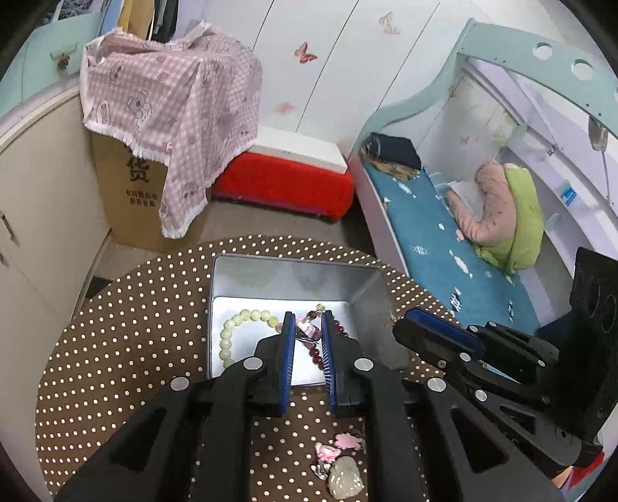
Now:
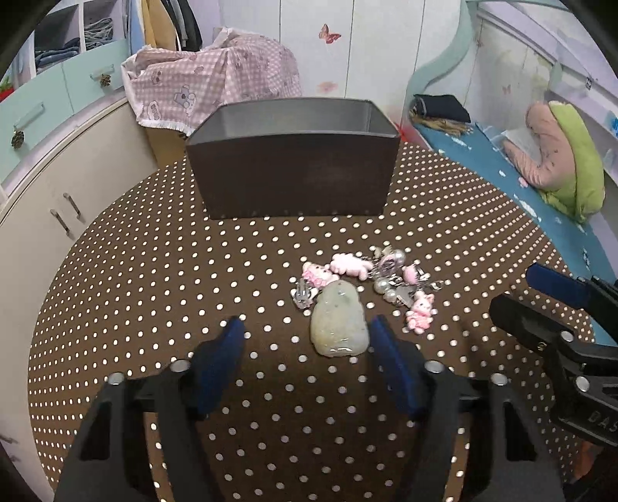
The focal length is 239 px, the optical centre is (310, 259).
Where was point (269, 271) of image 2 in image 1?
[288, 451]
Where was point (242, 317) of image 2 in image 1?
[279, 486]
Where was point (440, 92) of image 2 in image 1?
[397, 133]
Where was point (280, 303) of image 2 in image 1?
[303, 473]
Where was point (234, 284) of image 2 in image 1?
[264, 464]
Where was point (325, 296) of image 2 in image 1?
[336, 469]
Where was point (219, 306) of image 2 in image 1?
[258, 481]
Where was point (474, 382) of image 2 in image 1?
on the gripper
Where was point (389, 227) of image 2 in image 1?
hidden
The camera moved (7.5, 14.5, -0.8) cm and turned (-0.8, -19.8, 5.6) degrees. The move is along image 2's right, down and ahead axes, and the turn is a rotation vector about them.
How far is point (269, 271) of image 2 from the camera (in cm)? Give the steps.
Same point in image 1: (288, 451)
Lens distortion: too large to triangulate
Estimated depth ≈ 15.1 cm
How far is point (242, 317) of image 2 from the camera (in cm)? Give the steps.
Same point in image 1: (279, 486)
Lens distortion: too large to triangulate
Estimated depth ≈ 13.1 cm
